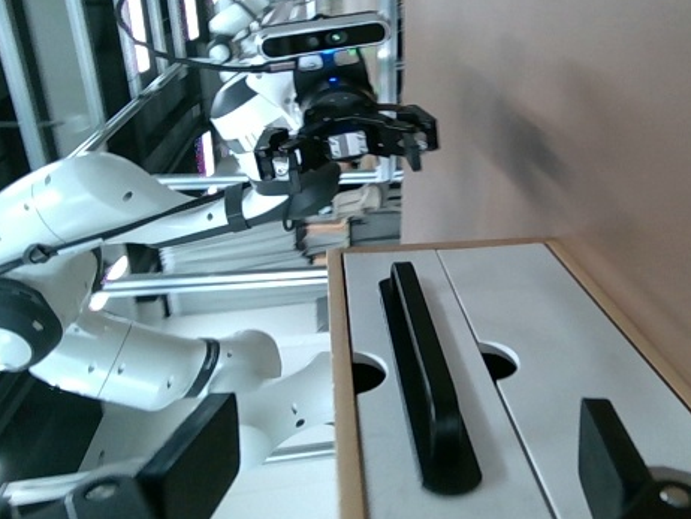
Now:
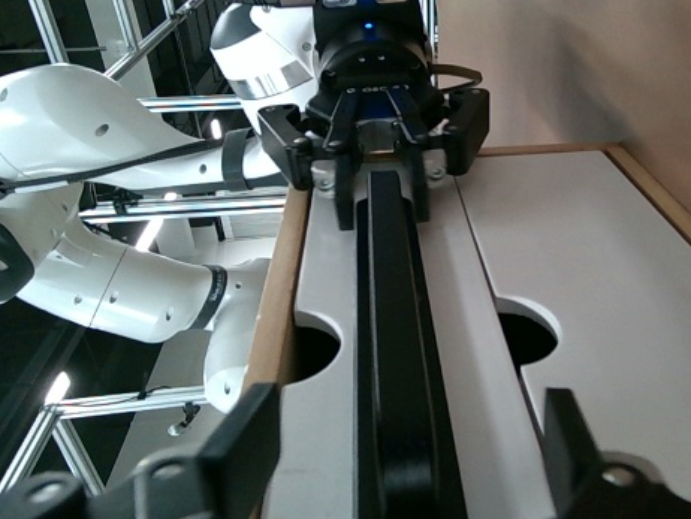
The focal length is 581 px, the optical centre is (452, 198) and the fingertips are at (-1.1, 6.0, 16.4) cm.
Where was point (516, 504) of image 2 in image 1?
[500, 449]
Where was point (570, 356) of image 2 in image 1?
[526, 376]
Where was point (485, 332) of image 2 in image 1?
[474, 364]
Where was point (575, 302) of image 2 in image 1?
[528, 344]
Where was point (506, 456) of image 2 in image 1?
[492, 427]
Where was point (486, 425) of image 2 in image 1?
[479, 412]
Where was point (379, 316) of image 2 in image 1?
[419, 341]
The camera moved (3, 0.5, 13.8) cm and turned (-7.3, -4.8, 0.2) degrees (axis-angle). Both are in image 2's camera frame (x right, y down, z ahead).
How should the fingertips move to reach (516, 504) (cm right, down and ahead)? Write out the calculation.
In image 1: (500, 449)
Lens distortion: small
With the camera's turn undone = (500, 449) rotated by (7.3, 4.8, -0.2) degrees = (547, 367)
Disparity in y = 367 - 504 = -137 px
Pixels from centre = 367 - 198 = 169 px
Depth = (focal length × move down - pixels from centre × move ahead) / disparity = (581 × 0.5 - 169 × 13.8) / (-137) = (290.5 - 2332.2) / (-137) = -2041.7 / (-137) = 14.9 cm
Right of the camera = (x - centre x) × depth / focal length = (516 - 452) × 14.9 / 581 = 1.6 cm
Down from the camera = (y - centre y) × depth / focal length = (504 - 198) × 14.9 / 581 = 7.8 cm
From the fingertips = (right, down, depth) - fingertips = (1.6, 7.8, 14.9) - (-1.1, 6.0, 16.4) = (2.7, 1.8, -1.5) cm
Between the fingers? no
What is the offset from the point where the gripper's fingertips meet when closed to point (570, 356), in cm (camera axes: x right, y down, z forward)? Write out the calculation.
In image 1: (526, 376)
Lens distortion: small
With the camera's turn undone = (526, 376) rotated by (7.3, 4.8, -0.2) degrees = (574, 299)
Disparity in y = 299 - 356 = -57 px
Pixels from centre = 299 - 198 = 101 px
Depth = (focal length × move down - pixels from centre × move ahead) / disparity = (581 × 0.5 - 101 × 13.8) / (-57) = (290.5 - 1393.8) / (-57) = -1103.3 / (-57) = 19.4 cm
Right of the camera = (x - centre x) × depth / focal length = (570 - 452) × 19.4 / 581 = 3.9 cm
Down from the camera = (y - centre y) × depth / focal length = (356 - 198) × 19.4 / 581 = 5.3 cm
From the fingertips = (right, down, depth) - fingertips = (3.9, 5.3, 19.4) - (-1.1, 6.0, 16.4) = (5.0, -0.7, 3.0) cm
Between the fingers? no
